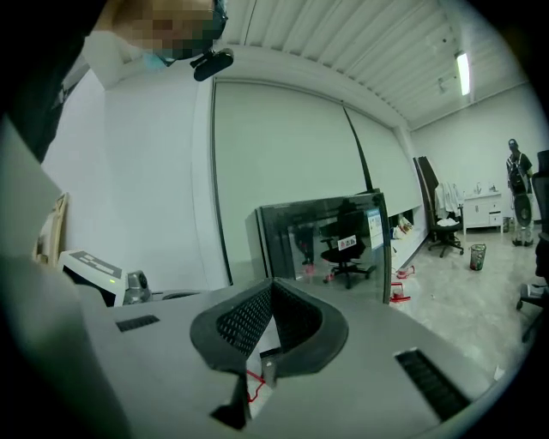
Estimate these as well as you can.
I want the depth gap: how far behind the surface at (200, 260) is the surface at (377, 114)? (Unit: centimetres) Format: JSON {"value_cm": 114.3}
